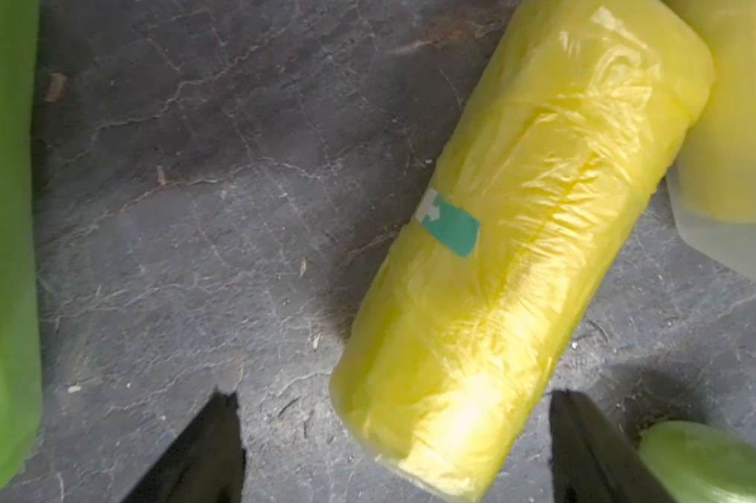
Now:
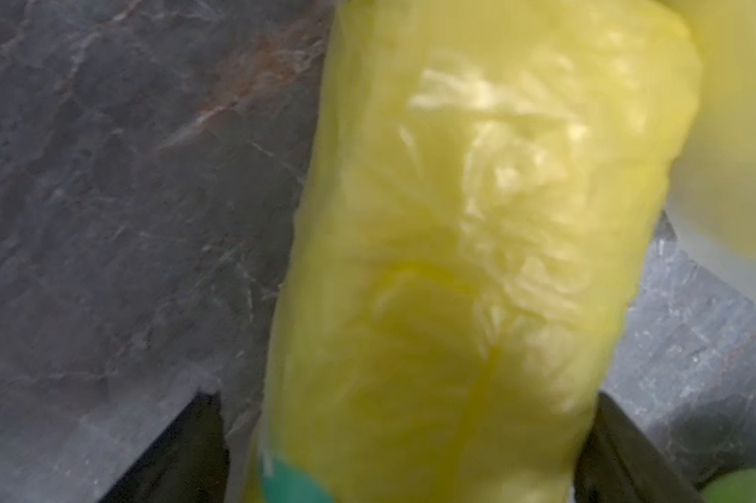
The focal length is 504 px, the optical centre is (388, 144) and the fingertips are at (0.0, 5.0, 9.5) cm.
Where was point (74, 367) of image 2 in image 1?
[298, 164]
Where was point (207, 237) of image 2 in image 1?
[396, 114]
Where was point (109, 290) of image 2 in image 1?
[334, 125]
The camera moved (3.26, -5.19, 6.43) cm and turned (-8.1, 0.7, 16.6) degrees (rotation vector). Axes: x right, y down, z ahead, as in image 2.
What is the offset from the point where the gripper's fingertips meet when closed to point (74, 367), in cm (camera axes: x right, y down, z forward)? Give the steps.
Same point in image 1: (298, 164)
Lens distortion: small
Corrected for the turn = (298, 164) rotated by (8.1, -0.7, -16.6) degrees = (291, 119)
Parallax in y = 119 - 367 = -248 px
Pixels from centre = 119 - 144 = -25 px
Depth = (focal length * move down - pixels from centre * move ahead) / parallax = (504 * (-5.19) - (-25) * 6.43) / (-248) = (-2615.76 - (-160.75)) / (-248) = -2455.01 / (-248) = 9.9 cm
Right of the camera: about -6.2 cm
Down from the camera: about 4.1 cm
Offset = (right, down, depth) - fingertips = (-6.2, 4.1, 9.9) - (0.0, 5.0, 9.5) = (-6.2, -0.9, 0.4) cm
Would closing now pinch that exact spot? no
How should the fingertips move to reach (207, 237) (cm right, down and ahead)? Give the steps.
Same point in image 1: (396, 114)
Lens distortion: small
Corrected for the turn = (396, 114) rotated by (8.1, -0.7, -16.6) degrees = (371, 42)
Parallax in y = 42 - 237 = -195 px
Pixels from centre = 42 - 144 = -102 px
Depth = (focal length * move down - pixels from centre * move ahead) / parallax = (504 * (-5.19) - (-102) * 6.43) / (-195) = (-2615.76 - (-655.86)) / (-195) = -1959.9 / (-195) = 10.1 cm
Right of the camera = (x - centre x) * depth / focal length = (207 - 388) * 10.1 / 504 = -3.6 cm
Down from the camera = (y - centre y) * depth / focal length = (237 - 144) * 10.1 / 504 = 1.9 cm
Offset = (right, down, depth) - fingertips = (-3.6, 1.9, 10.1) - (0.0, 5.0, 9.5) = (-3.6, -3.1, 0.6) cm
Would closing now pinch that exact spot? no
